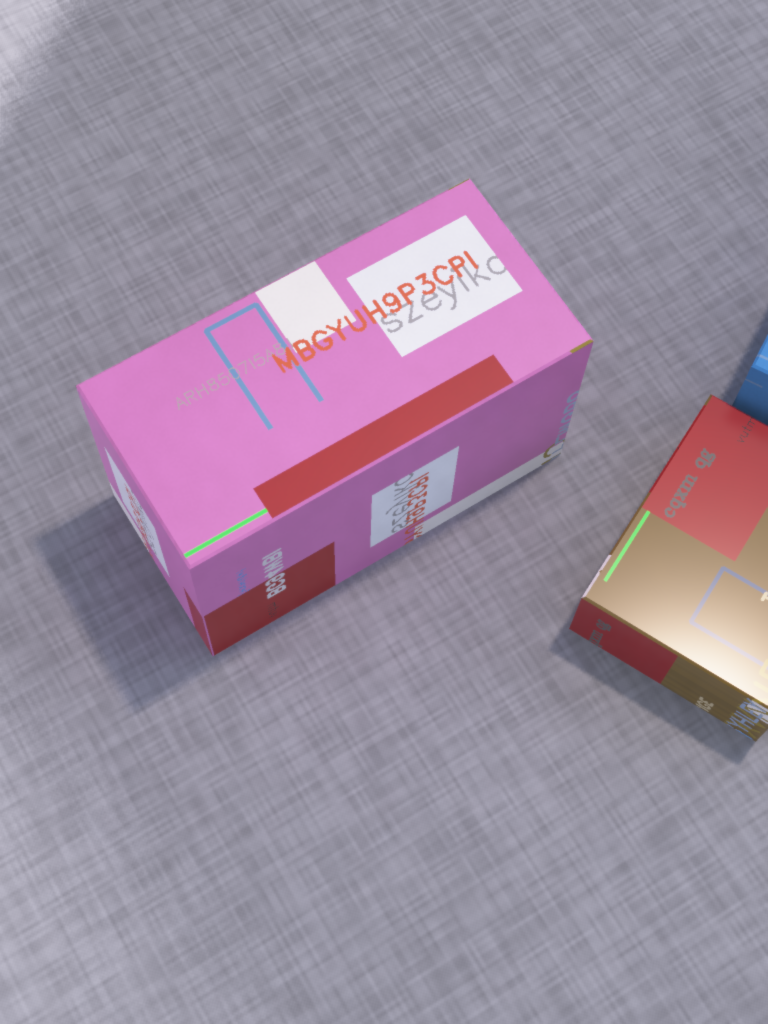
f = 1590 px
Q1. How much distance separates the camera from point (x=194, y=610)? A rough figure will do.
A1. about 0.48 meters

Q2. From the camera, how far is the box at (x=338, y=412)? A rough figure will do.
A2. about 0.45 meters

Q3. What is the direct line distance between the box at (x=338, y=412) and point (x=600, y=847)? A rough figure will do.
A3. about 0.16 meters

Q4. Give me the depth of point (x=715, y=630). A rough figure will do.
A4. about 0.48 meters

